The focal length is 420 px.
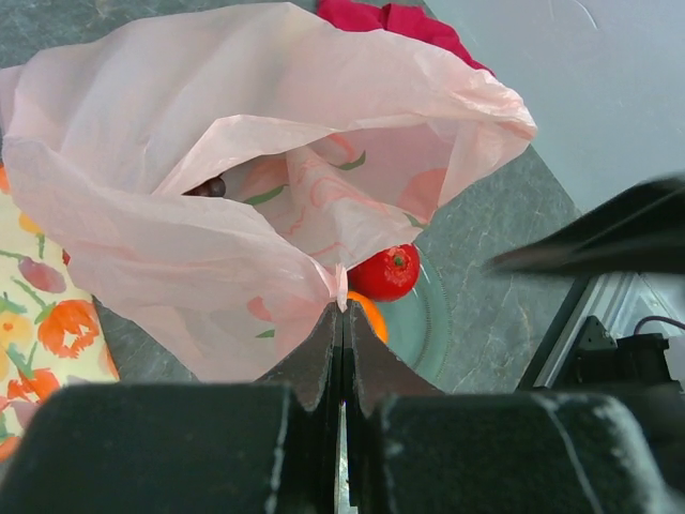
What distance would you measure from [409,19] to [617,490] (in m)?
0.72

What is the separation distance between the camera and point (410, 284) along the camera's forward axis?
1.415 feet

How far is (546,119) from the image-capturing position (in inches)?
28.83

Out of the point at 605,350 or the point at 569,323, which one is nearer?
the point at 605,350

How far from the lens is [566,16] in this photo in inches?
25.03

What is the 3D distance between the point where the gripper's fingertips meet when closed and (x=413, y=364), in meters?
0.34

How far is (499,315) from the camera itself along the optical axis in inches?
22.70

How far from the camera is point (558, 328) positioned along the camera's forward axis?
632 mm

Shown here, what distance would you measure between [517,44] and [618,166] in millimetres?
268

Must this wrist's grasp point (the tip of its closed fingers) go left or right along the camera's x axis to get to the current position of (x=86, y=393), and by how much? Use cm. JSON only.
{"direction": "left", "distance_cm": 2.0}

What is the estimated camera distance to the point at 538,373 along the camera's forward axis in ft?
1.92

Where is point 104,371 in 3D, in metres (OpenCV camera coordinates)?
(-0.191, 0.088, 0.325)

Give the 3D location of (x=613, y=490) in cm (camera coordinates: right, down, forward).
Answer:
(1.9, 1.6, 2.9)

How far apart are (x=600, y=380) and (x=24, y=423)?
63.7 cm

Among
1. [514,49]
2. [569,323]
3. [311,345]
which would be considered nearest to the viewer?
[311,345]

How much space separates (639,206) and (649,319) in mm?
727

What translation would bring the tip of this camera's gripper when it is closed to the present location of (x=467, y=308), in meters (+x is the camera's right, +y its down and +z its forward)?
(0.157, 0.048, 0.401)

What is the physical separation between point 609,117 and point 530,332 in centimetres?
38.1

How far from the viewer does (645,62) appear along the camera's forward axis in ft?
2.00

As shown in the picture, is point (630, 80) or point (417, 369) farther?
point (630, 80)

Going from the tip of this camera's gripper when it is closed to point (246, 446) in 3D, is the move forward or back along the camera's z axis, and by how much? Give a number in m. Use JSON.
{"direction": "back", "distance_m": 0.118}

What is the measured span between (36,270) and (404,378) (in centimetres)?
33.2

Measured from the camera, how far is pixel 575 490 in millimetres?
29

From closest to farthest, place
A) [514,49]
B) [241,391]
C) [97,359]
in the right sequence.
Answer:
[241,391] < [97,359] < [514,49]

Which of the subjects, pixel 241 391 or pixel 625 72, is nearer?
pixel 241 391

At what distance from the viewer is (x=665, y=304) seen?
79.2 centimetres

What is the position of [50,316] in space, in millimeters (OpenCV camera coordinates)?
(-221, 43, 308)
